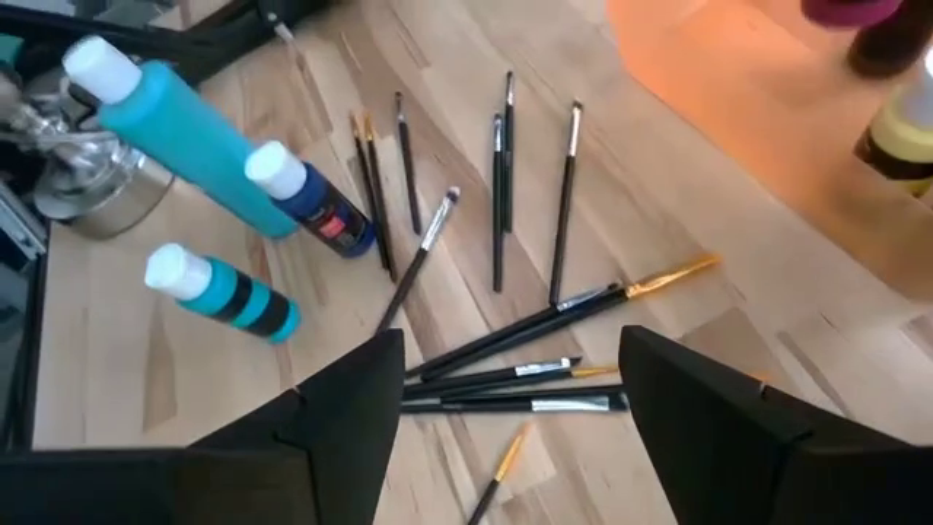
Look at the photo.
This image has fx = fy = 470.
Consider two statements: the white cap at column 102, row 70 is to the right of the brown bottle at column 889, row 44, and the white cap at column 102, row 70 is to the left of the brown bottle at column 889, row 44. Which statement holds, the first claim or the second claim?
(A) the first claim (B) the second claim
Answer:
B
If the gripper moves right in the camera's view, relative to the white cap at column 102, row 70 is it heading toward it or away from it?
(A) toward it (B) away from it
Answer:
B
